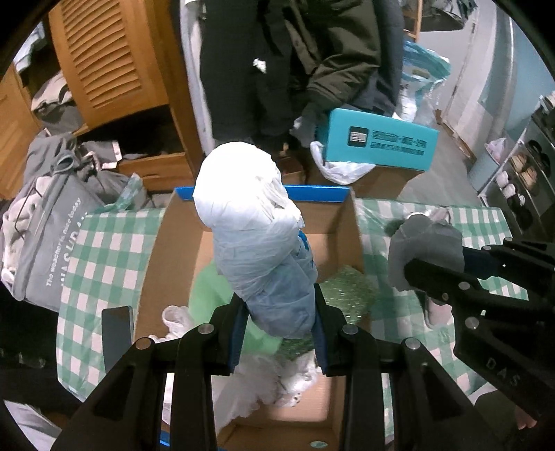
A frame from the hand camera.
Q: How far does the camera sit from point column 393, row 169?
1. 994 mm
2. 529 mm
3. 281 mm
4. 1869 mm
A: 2
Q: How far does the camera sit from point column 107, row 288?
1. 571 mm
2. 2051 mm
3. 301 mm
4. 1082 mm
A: 3
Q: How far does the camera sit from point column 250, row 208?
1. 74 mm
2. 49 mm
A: 1
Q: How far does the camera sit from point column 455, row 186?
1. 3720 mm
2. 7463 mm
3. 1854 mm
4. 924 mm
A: 4
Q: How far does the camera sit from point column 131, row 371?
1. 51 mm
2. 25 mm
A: 1
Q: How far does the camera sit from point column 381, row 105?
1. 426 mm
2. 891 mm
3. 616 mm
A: 1
